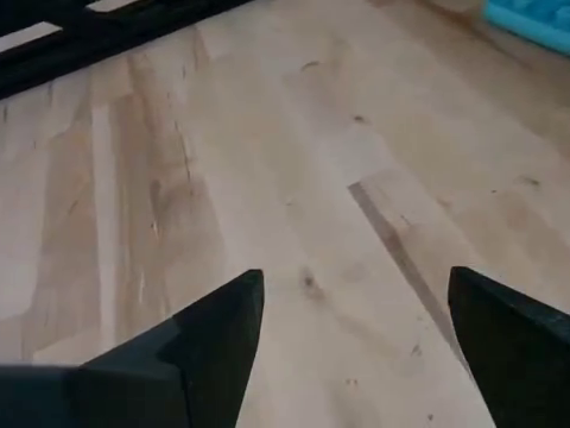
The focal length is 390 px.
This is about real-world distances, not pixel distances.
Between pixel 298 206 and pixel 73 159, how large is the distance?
0.226 m

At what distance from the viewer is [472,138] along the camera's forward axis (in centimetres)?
26.0

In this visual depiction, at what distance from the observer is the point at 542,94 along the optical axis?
0.879 ft

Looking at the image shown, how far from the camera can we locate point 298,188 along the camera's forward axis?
274 millimetres

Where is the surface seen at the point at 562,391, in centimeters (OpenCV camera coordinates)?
(4.6, 3.0, 5.9)

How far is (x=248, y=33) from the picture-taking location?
1.401ft

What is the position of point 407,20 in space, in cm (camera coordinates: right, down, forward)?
(12.1, -18.9, 36.7)

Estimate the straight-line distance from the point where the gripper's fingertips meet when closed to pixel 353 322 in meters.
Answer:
0.107

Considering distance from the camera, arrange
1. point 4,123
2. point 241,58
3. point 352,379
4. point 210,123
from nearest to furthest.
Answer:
point 352,379 → point 210,123 → point 241,58 → point 4,123

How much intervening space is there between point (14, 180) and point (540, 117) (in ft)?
1.437

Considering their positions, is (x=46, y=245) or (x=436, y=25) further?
(x=436, y=25)

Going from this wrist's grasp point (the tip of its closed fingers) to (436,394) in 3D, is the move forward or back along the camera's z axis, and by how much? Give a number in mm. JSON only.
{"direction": "forward", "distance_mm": 67}

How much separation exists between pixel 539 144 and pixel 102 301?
30.6 centimetres

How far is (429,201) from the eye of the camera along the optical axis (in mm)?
239

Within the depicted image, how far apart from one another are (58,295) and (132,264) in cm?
5.3

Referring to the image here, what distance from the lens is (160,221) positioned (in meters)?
0.289

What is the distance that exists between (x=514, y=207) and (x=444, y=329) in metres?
0.090

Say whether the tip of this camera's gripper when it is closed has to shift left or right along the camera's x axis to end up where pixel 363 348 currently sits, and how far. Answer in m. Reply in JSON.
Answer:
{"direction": "right", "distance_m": 0.021}

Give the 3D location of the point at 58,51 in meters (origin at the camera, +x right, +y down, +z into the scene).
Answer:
(-0.261, -0.188, 0.470)

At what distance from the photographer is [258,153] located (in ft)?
1.003

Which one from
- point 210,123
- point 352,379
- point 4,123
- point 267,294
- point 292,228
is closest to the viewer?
point 352,379

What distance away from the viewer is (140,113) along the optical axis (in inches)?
15.02

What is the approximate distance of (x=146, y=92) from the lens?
40.3cm

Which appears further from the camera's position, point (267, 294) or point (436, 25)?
point (436, 25)

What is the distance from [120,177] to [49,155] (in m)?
0.098

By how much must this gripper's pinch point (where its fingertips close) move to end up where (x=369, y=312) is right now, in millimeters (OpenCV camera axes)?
(26, 34, 99)

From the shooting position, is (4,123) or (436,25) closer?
(436,25)
